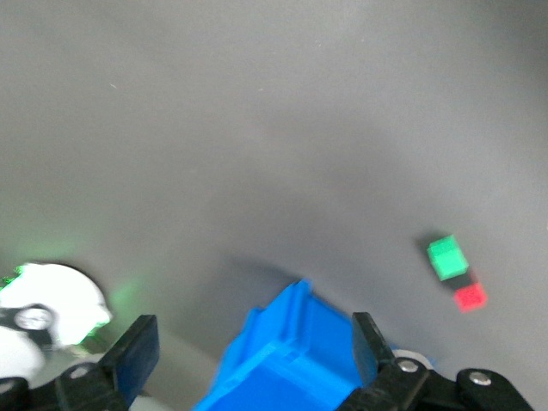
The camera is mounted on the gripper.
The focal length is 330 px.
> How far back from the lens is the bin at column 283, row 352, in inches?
The depth is 16.6 inches.
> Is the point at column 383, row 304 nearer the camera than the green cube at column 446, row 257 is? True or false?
false
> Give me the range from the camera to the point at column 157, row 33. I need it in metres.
Estimated at 0.428 metres.
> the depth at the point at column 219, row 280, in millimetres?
The camera is 589 millimetres from the point at column 219, row 280.
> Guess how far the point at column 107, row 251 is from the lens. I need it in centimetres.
60.8 centimetres from the camera.
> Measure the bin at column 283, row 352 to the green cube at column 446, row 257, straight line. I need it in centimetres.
My estimate is 25.3 centimetres.
